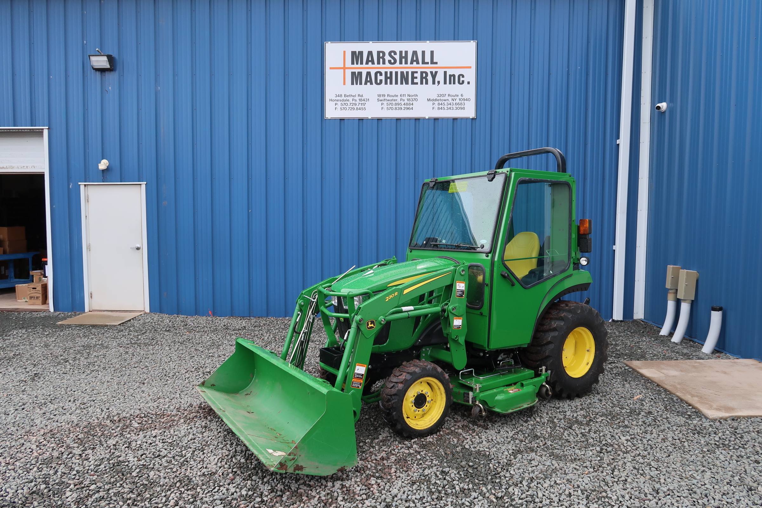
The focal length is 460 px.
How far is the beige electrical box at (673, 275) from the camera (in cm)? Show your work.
Opposite edges: (674, 265), (672, 289)
Physical span: about 33.5 cm
Span in pixels = sqrt((674 - 672)^2 + (289 - 265)^2) = 24 px
Depth = focal length * physical span / span in pixels = 460 * 33.5 / 24 = 642.1 cm
